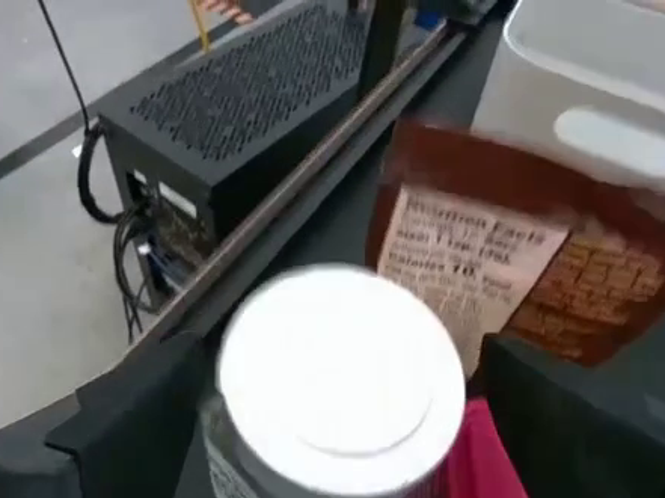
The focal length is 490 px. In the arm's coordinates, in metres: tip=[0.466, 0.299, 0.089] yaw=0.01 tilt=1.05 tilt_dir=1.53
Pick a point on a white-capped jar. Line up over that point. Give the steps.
White-capped jar: at (341, 381)
Going straight down, the gripper lands at: (341, 361)
Offset right in the image ~ -0.003 m
Offset up in the image ~ -0.013 m
Image right, in the arm's axes = (cos(yaw), sin(yaw)) = (cos(0.01), sin(0.01)) = (1.000, 0.010)
Image up, in the arm's axes = (-sin(yaw), cos(yaw)) = (-0.010, 1.000)
Move = offset right * image right + offset up * image up = -0.003 * (1.000, 0.010) + (-0.013) * (-0.010, 1.000) = (-0.003, -0.013) m
New position = tip + move = (0.466, 0.299) + (-0.003, -0.013) = (0.463, 0.286) m
Distance to move = sqrt((-0.003)**2 + (-0.013)**2) = 0.013 m
Lined up to begin with (within 0.02 m)? 0.013 < 0.02, so yes
